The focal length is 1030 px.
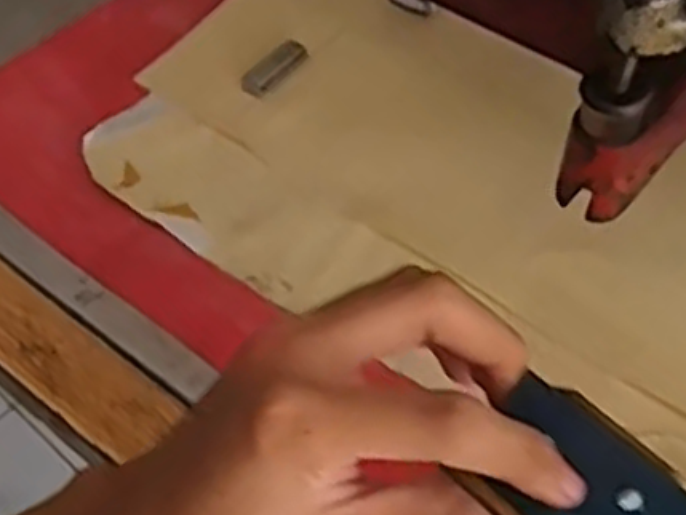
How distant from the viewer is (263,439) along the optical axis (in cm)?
26.0

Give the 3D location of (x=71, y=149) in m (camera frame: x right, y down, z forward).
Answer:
(-0.122, -0.048, 0.457)

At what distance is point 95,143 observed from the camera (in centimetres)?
45.8

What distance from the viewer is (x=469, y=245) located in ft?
1.387

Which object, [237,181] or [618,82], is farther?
[237,181]

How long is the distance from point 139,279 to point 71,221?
0.044m

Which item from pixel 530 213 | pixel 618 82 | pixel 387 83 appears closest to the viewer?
pixel 618 82

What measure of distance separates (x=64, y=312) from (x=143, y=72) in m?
0.139

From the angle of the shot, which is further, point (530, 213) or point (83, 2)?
point (83, 2)

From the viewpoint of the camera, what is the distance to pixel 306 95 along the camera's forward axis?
0.481 m

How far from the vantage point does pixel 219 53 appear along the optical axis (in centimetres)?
50.2

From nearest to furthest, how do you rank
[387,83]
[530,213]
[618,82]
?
1. [618,82]
2. [530,213]
3. [387,83]

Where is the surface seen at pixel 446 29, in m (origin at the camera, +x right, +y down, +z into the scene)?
(0.051, -0.114, 0.518)

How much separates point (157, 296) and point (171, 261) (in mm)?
17

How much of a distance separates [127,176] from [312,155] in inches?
3.23

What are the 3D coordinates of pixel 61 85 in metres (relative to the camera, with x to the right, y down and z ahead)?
(-0.134, -0.082, 0.485)

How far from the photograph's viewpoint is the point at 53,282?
42.7 cm

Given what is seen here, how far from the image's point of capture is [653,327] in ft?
1.344

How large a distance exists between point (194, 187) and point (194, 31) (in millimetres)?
107

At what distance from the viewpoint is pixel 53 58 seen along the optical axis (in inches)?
19.79

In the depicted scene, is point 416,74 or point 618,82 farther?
point 416,74

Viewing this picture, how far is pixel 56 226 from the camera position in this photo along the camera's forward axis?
0.439m

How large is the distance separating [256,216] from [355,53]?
120 mm
